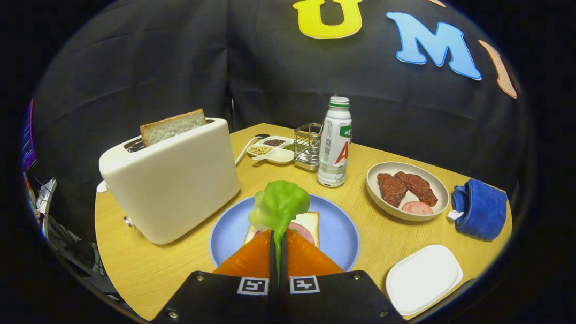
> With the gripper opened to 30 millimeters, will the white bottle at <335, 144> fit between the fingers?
No.
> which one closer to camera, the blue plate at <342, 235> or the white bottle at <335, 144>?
The blue plate.
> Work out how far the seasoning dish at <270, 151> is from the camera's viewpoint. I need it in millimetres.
479 millimeters.
